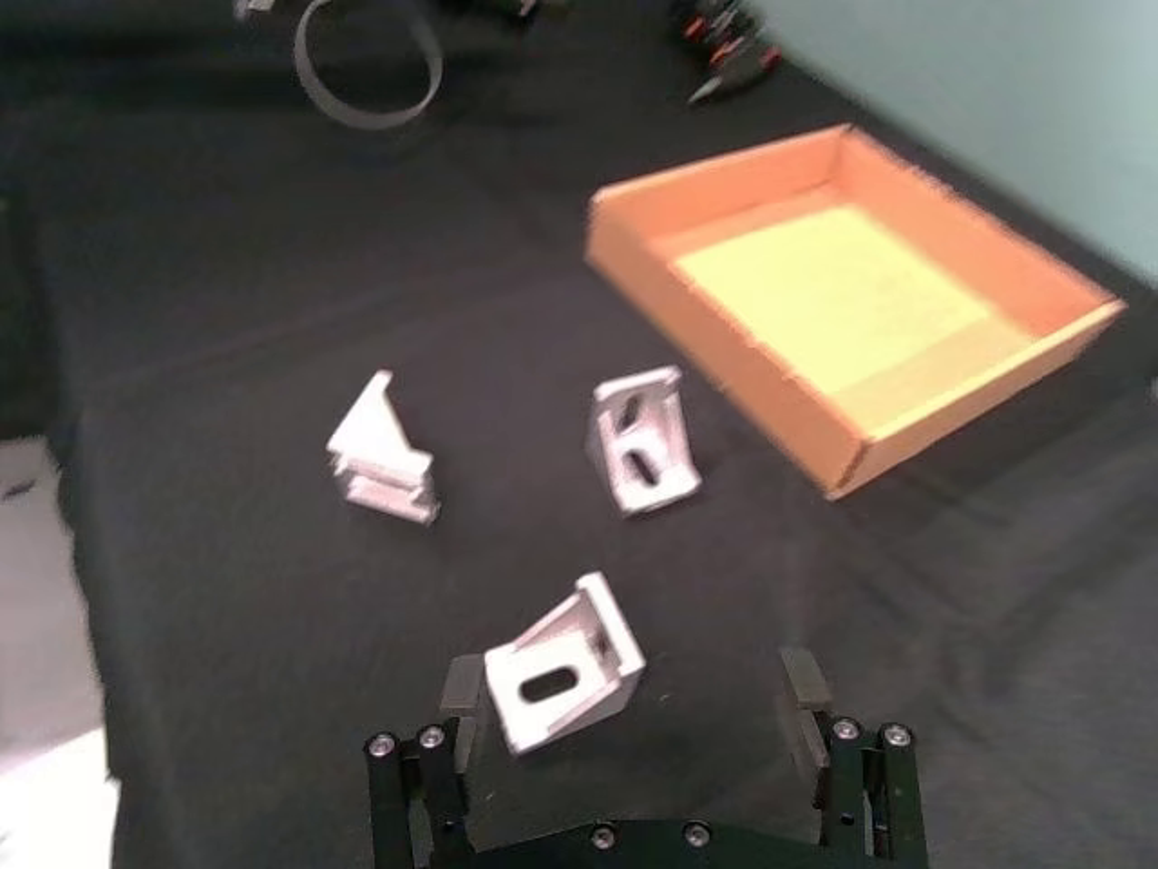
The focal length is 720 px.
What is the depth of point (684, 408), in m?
0.343
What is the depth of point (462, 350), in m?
0.353
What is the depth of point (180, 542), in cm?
27.3
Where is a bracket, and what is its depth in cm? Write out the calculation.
Position in the image: (384, 475)
Endpoints: (353, 404), (408, 518)
Apparent span = √((408 − 353)² + (518 − 404)²) = 127 px
Real span ≈ 5.0 cm
Distance = focal length × real span ÷ apparent span = 720 × 5.0 ÷ 127 = 28.3 cm
